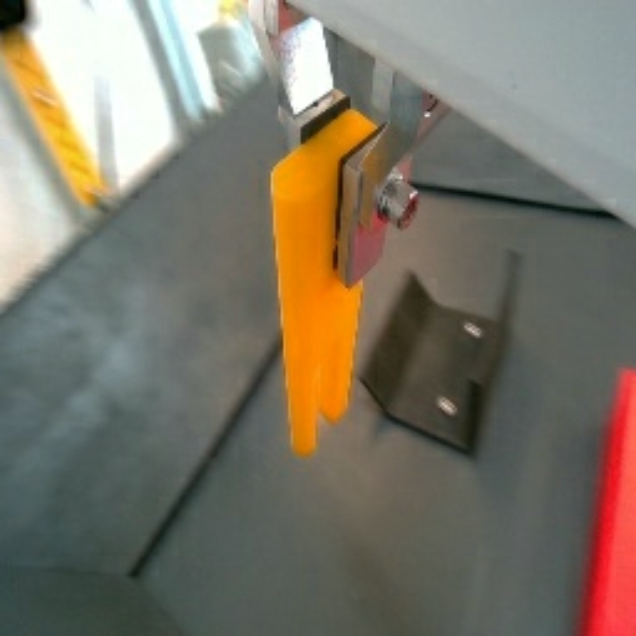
Q: Guess how far point 617,537 is from the lens. [millimetres] Tell me briefly.
A: Approximately 225 mm.
Q: How far is point 396,510 from me, looking through this camera? [millimetres] Answer in a sentence.
A: Point 396,510 sits about 317 mm away.
Q: Kindly provide the distance between the slim yellow-orange bar @ 304,311 and point 80,599. [millimetres] Tell me briefly.
A: Roughly 279 mm.
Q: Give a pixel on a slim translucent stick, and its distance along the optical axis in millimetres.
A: I can't see the slim translucent stick here.
